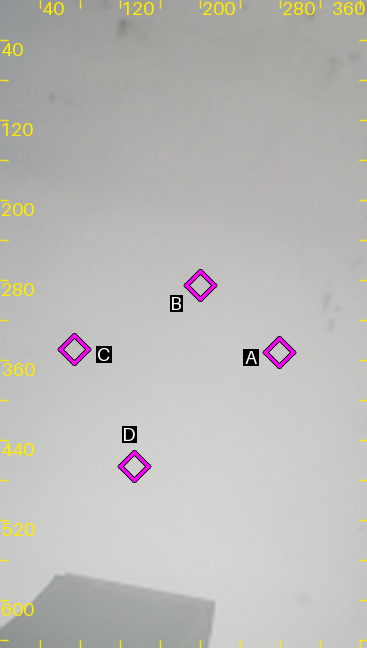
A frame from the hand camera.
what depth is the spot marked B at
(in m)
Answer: 0.291 m.
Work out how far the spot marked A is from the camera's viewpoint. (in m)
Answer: 0.291 m.
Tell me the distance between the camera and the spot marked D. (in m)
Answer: 0.303 m.
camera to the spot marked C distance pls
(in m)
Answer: 0.299 m.
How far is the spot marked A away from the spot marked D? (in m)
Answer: 0.077 m.
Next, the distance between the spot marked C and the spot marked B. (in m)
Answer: 0.060 m.
